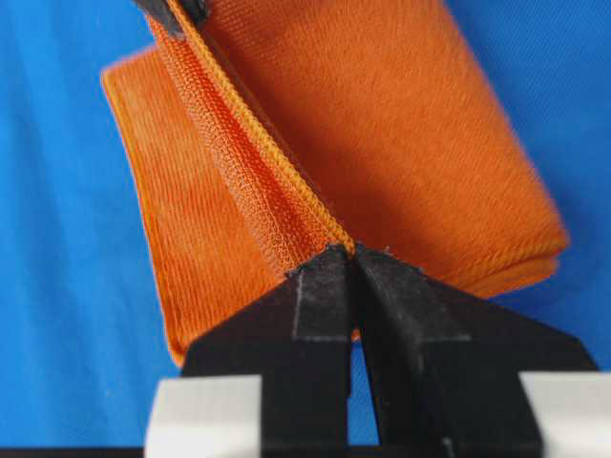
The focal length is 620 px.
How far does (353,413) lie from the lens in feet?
0.669

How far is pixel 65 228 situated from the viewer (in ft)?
0.787

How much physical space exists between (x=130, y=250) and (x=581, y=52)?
0.577 ft

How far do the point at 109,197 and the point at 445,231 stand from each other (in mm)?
127

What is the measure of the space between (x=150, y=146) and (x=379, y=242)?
90 mm

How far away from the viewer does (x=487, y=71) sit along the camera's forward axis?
8.68 inches

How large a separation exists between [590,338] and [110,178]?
0.586ft

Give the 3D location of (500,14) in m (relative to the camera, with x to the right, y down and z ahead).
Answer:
(0.072, -0.080, 0.223)

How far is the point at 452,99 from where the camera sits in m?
0.198

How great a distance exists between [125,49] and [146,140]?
5.2 cm

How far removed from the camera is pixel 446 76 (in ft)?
0.660

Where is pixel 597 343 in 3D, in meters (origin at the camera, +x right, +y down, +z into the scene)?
(0.093, 0.033, 0.195)

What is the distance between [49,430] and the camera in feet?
0.723

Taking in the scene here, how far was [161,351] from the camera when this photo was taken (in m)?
0.219

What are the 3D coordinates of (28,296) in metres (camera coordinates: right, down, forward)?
(-0.104, 0.022, 0.236)

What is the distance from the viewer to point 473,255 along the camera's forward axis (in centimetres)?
18.7

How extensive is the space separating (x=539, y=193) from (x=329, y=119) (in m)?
0.070

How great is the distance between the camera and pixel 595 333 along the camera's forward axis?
0.195m
